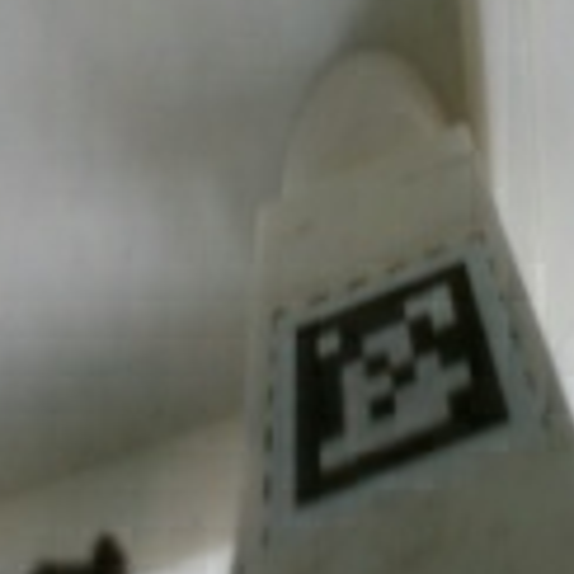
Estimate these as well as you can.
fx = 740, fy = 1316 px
i need the depth for the point at (477, 374)
Measure in centimeters. Format: JSON
Answer: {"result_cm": 7.3}
i need the depth for the point at (308, 402)
Measure in centimeters. Format: JSON
Answer: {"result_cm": 7.9}
i need the depth for the point at (157, 510)
Measure in centimeters. Format: JSON
Answer: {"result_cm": 13.8}
